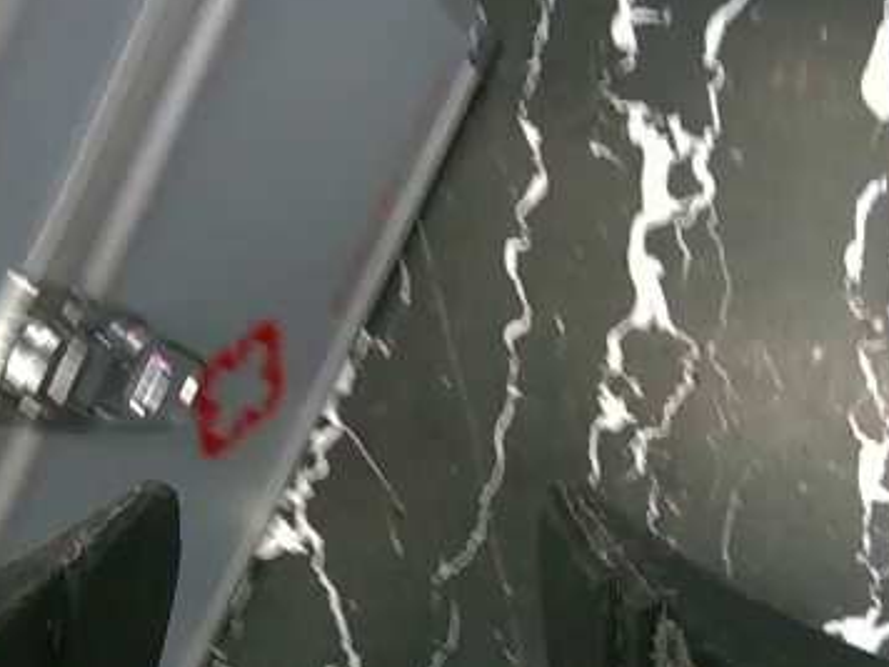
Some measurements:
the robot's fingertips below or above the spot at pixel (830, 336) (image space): below
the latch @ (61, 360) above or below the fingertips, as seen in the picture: above
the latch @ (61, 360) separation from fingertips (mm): 74
